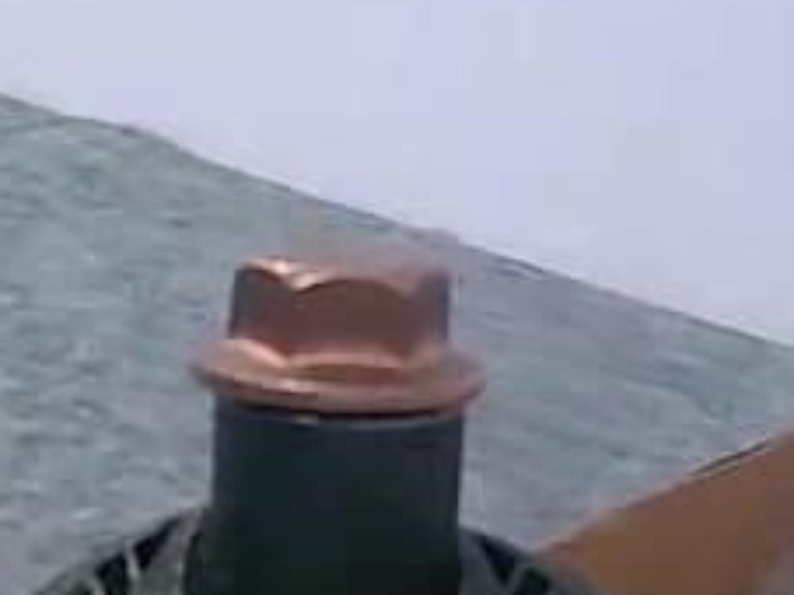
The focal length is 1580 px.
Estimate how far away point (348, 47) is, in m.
0.55
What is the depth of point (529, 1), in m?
0.52
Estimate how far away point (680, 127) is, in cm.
51.4
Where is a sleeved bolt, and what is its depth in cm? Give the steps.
Location: (337, 330)
Edge pixels: (227, 332), (450, 342)
Span in the image = √((450 − 227)² + (342 − 332)²) = 223 px
Actual span ≈ 1.7 cm
Distance = focal length × actual span ÷ span in the image = 1580 × 1.7 ÷ 223 = 12.0 cm
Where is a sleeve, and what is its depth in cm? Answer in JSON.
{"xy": [323, 593], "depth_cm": 11.6}
